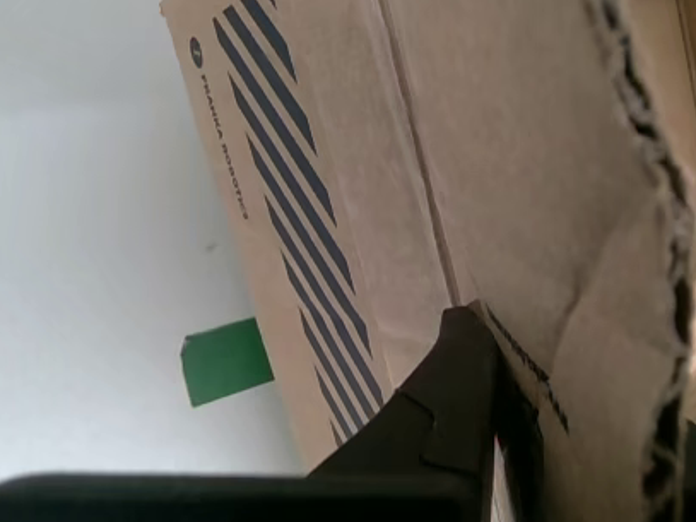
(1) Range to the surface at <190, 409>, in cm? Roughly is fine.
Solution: 24 centimeters
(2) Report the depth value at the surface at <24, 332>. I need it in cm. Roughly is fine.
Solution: 21 centimeters
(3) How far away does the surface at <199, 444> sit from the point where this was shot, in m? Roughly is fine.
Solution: 0.24 meters
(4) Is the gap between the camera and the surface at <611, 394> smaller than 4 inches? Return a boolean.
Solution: true
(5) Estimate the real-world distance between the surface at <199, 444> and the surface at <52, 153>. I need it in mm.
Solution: 106 millimeters
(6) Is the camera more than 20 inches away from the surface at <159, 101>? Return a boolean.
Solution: false
